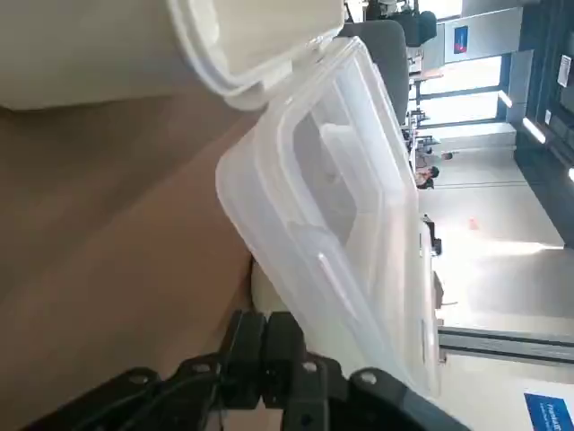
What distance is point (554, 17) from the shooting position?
16.170 ft

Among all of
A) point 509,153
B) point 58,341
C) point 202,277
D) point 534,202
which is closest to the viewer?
point 58,341

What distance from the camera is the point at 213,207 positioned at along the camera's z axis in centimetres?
28.3

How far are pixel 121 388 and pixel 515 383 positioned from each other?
4.28 metres

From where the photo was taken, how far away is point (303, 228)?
12.0cm

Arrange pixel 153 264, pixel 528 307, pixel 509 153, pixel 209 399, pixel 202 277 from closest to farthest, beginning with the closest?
pixel 209 399, pixel 153 264, pixel 202 277, pixel 528 307, pixel 509 153

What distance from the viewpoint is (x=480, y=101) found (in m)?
5.75

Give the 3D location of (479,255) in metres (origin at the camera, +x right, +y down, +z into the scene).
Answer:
(2.774, 0.530, 5.045)

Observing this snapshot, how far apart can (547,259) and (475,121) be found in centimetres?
254.2

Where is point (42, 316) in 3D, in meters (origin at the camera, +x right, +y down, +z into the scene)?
(-0.110, 0.043, 0.153)

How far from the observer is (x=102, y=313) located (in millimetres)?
182

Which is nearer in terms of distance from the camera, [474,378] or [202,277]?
[202,277]

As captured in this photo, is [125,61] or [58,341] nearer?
[125,61]

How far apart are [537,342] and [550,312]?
15.351 feet

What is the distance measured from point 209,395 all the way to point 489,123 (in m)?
6.86

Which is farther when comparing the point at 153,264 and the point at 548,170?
the point at 548,170

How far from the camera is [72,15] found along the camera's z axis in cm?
9.3

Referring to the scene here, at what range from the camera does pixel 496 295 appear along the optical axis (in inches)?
181.29

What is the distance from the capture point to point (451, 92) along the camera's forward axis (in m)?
5.84

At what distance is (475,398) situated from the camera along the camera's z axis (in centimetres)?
338.9

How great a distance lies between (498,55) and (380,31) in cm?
546.2

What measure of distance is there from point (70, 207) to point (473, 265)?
5582mm

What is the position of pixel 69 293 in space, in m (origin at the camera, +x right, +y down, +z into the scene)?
(-0.105, 0.035, 0.165)
